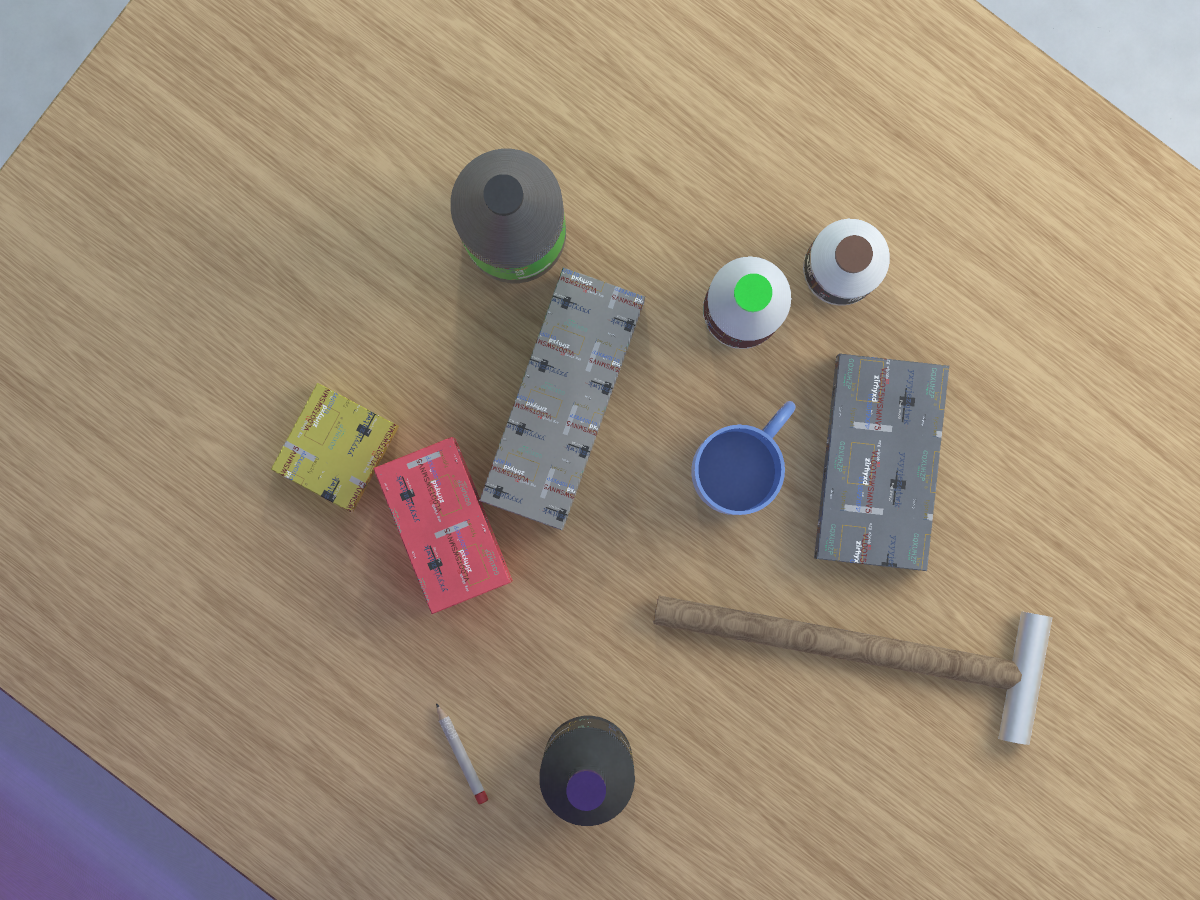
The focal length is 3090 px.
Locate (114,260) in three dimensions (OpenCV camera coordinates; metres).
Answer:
(-0.416, -0.162, 2.649)

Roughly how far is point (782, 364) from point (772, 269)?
0.167 metres

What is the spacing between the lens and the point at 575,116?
2651 mm

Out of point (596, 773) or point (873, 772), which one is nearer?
point (596, 773)

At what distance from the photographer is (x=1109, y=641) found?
264.1 cm

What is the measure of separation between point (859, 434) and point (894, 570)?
0.126 meters

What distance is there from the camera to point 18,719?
2.839 metres

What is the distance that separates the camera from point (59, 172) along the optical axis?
8.696 ft

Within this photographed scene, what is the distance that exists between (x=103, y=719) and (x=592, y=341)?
20.89 inches

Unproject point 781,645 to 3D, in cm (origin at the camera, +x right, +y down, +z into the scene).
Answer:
(15.4, 16.6, 262.1)

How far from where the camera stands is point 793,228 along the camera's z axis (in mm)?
2649

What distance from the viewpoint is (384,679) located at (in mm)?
2640

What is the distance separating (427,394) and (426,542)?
146 millimetres

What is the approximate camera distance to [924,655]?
8.581 feet

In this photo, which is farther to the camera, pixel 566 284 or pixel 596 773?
pixel 566 284

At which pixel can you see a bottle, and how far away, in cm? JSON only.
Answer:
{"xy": [587, 771], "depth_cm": 233.8}

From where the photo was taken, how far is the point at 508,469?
101.16 inches
